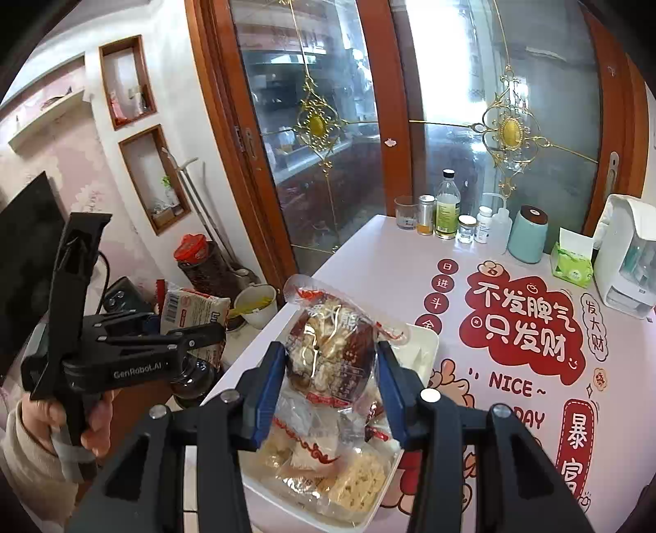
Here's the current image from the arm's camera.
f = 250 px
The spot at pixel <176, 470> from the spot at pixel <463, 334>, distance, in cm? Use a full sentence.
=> Between the spot at pixel <176, 470> and the spot at pixel <463, 334>, the distance is 49.0 centimeters.
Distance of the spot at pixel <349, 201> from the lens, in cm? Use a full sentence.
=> From the look of it, the spot at pixel <349, 201> is 92.5 centimeters from the camera.
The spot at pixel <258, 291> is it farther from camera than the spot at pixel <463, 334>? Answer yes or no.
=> yes
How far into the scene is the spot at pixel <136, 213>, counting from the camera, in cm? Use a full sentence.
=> Along the camera's viewing axis, the spot at pixel <136, 213> is 106.5 centimeters out.
